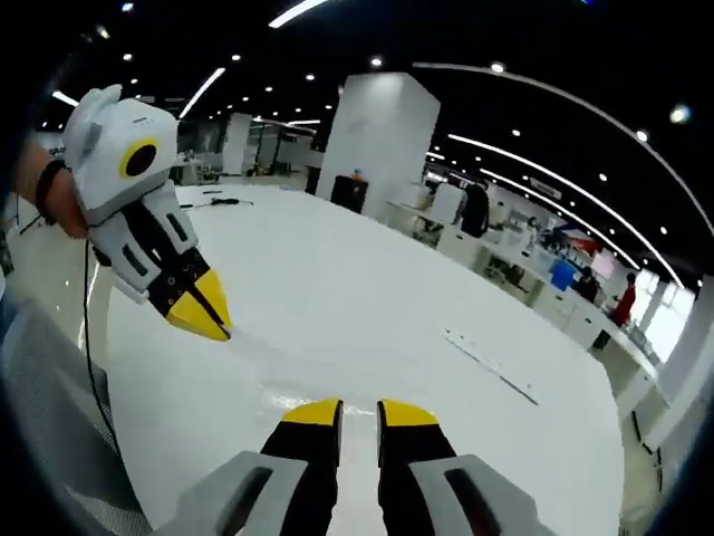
Q: From where this photo was taken, how far away is the spot at <398, 379> (m)? Leave out the unit.
A: 0.34
Q: Would you say the spot at <271, 173> or the spot at <339, 197> is farther from the camera?
A: spot at <271, 173>
Q: Is the spot at <406, 366> in front of the spot at <209, 146>, as seen from the camera?
A: yes
Q: Need depth of the spot at <252, 124> from the camera. I need it in m. Leave out the unit.
A: 4.43
Q: what depth is the spot at <444, 377> at
I need it in m. Leave out the unit.
A: 0.37
